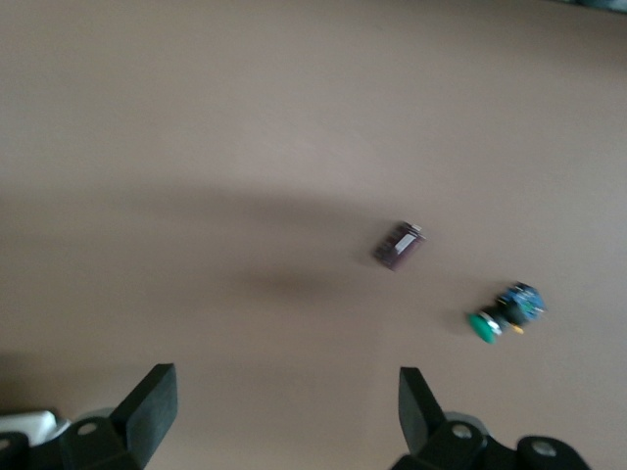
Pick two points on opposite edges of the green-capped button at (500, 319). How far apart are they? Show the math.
True size ≈ 8.3 cm
Edge pixels: (477, 335), (538, 294)
Size in pixels = √((538 − 477)² + (335 − 294)²) = 73 px
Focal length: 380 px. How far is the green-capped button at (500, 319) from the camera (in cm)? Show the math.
Distance from the camera = focal length × true size ÷ size in pixels = 380 × 8.3 ÷ 73 = 43.2 cm
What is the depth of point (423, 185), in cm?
42.9
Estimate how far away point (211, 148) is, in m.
0.414
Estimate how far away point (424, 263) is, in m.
0.445
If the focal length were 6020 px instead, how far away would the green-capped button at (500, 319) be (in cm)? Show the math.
Distance from the camera = focal length × true size ÷ size in pixels = 6020 × 8.3 ÷ 73 = 684.5 cm
